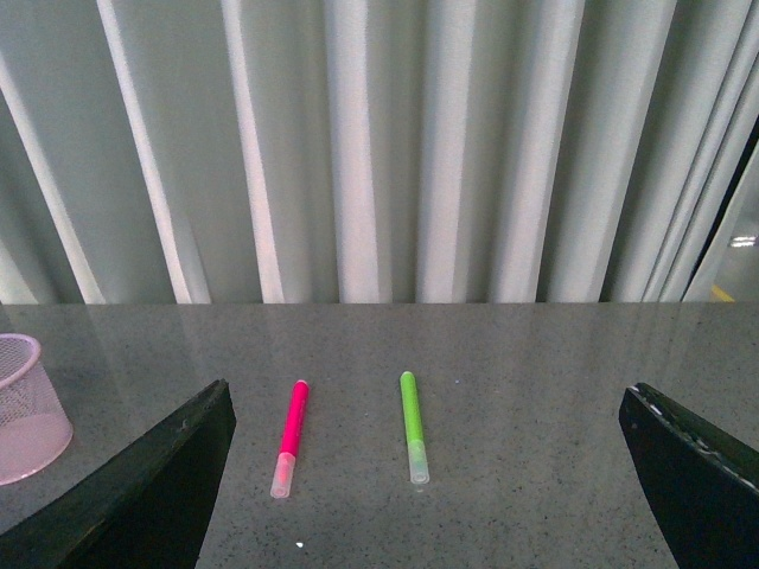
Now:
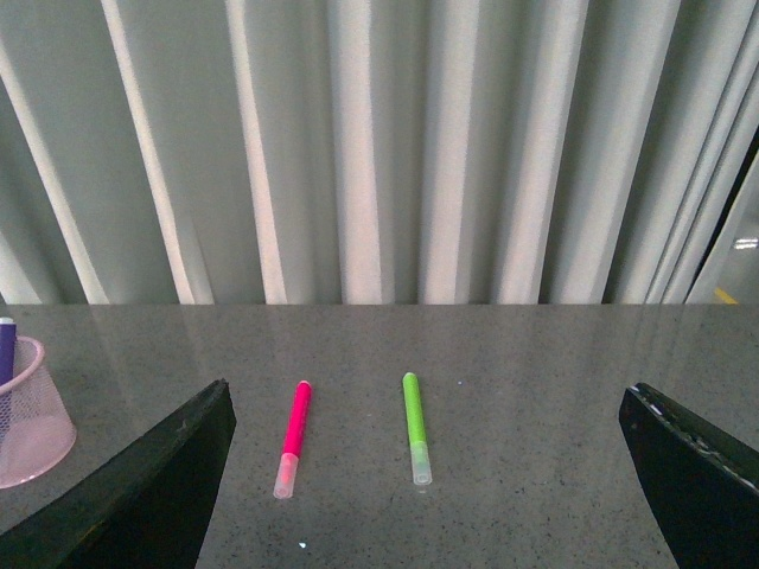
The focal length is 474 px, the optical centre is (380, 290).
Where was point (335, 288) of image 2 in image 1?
[332, 287]
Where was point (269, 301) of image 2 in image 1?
[266, 300]
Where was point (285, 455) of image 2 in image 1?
[282, 455]
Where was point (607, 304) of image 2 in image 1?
[605, 302]
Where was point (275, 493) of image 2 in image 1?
[272, 493]
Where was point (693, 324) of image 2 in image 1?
[690, 322]
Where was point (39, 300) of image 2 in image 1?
[36, 300]
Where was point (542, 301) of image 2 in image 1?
[540, 300]
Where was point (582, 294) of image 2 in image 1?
[580, 292]
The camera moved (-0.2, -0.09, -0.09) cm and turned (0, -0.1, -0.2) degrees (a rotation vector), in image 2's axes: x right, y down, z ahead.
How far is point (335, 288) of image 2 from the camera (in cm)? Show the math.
Match in image 1: (332, 287)
Lens distortion: small
Corrected for the turn = (332, 287) rotated by (0, 0.1, 0.2) degrees = (333, 287)
Parallax in x = 333 - 335 = -2 px, too small to triangulate
Depth ≈ 70.9 cm
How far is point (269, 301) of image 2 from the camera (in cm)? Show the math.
Match in image 1: (266, 300)
Lens distortion: small
Corrected for the turn = (266, 300) rotated by (0, 0.1, 0.2) degrees = (267, 300)
Parallax in x = 267 - 269 = -2 px, too small to triangulate
Depth ≈ 68.5 cm
